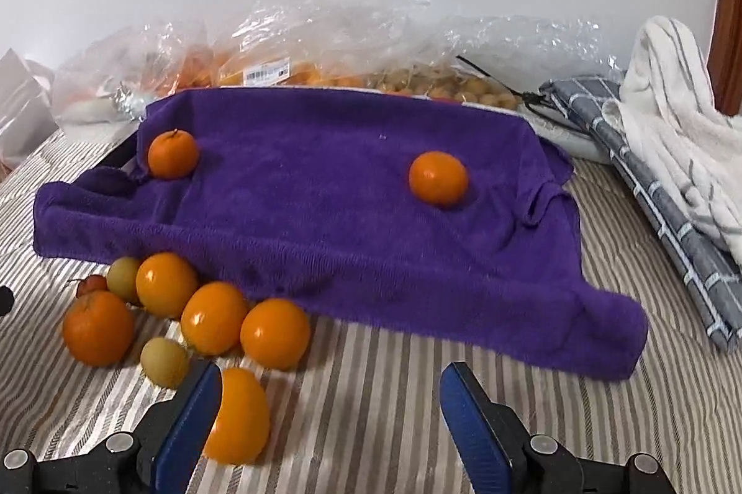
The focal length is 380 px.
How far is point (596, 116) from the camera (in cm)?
26.0
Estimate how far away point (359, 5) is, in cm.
35.1
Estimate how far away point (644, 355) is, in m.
0.162
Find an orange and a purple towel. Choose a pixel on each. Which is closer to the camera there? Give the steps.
Orange: at (275, 334), depth ≈ 16.2 cm
Purple towel: at (296, 202), depth ≈ 25.4 cm
Comparison: 16.2 < 25.4
Closer: orange
